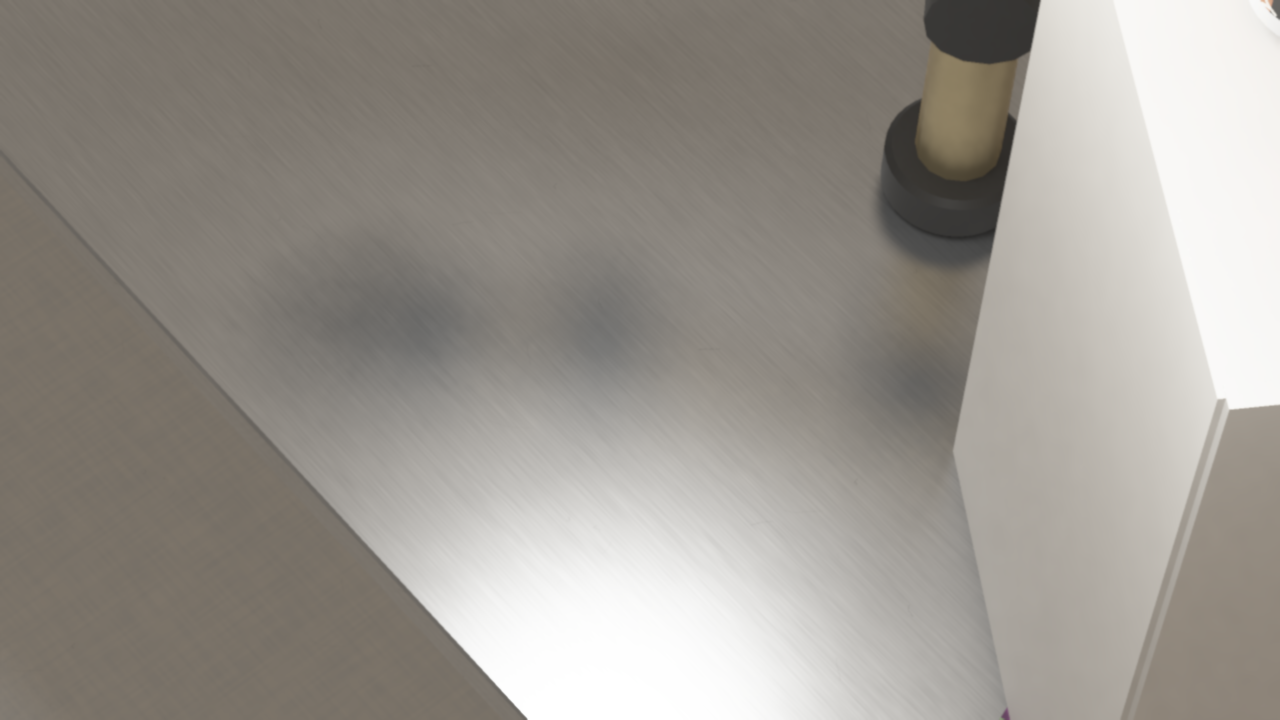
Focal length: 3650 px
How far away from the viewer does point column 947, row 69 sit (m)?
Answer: About 2.06 m.
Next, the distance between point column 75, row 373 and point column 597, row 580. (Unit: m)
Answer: About 1.26 m.
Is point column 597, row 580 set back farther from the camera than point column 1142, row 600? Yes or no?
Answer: Yes.
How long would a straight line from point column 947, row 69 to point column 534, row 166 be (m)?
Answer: About 0.27 m.
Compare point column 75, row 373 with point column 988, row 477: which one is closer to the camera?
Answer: Point column 988, row 477.
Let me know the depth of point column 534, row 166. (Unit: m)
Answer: About 2.17 m.
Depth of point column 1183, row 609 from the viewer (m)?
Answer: About 1.62 m.
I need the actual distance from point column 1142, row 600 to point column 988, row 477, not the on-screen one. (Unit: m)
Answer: About 0.34 m.
